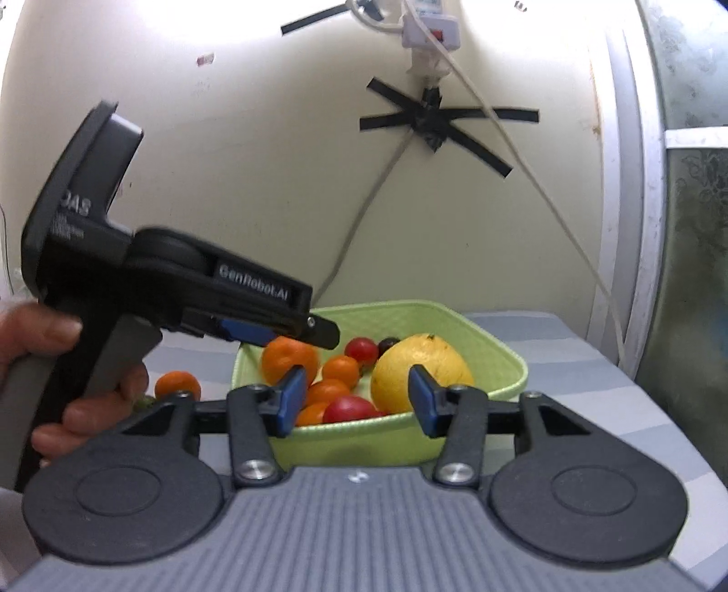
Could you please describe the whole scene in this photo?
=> A light green basket holding orange, red and yellow round produce sits on a striped surface in front of a pale wall. On the left, a hand holds a black and grey gripper device, and part of a dark gripper fills the bottom of the view. Cables and strips of black tape are on the wall behind.
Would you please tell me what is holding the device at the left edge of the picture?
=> It is a person's hand.
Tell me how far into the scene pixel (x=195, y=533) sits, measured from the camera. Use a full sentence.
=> The distance from the camera to pixel (x=195, y=533) is 1.5 inches.
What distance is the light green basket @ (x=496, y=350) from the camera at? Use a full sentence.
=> The picture puts the light green basket @ (x=496, y=350) at a depth of 8.5 inches.
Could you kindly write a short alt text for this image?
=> A hand-held black gripper reaches over a green basket of colorful round produce on a striped surface.
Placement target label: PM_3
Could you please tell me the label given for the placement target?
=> The placement target label is PM_3.
